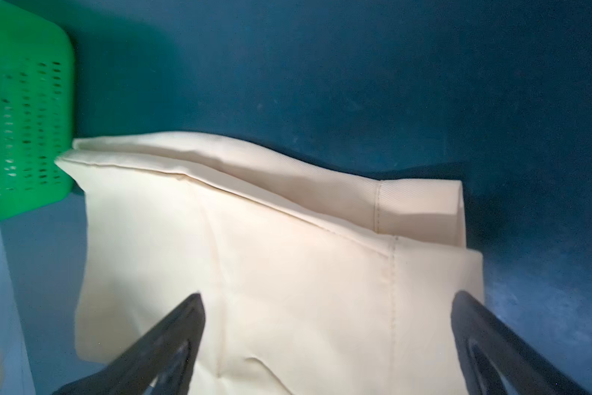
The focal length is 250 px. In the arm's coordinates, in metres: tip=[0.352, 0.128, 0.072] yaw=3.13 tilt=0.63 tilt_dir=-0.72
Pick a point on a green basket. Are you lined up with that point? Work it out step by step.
Green basket: pixel (35, 91)
Spot straight below the gripper: (367, 254)
Gap right in the image: about -0.344 m
Gap up in the image: about 0.108 m
Image right, in the arm's axes = (cos(yaw), sin(yaw)) = (cos(3.13), sin(3.13)) = (-1.000, 0.012)
Image up, in the arm's axes = (-sin(yaw), cos(yaw)) = (-0.012, -1.000)
Move = gap right * image right + gap up * image up = -0.344 * (-1.000, 0.012) + 0.108 * (-0.012, -1.000) = (0.343, -0.112) m
New position = tip + move = (0.352, 0.128) + (0.343, -0.112) = (0.695, 0.016) m
Distance to move = sqrt(0.343^2 + (-0.112)^2) = 0.361 m
Lined up (within 0.02 m)? 0.361 >= 0.02, so no
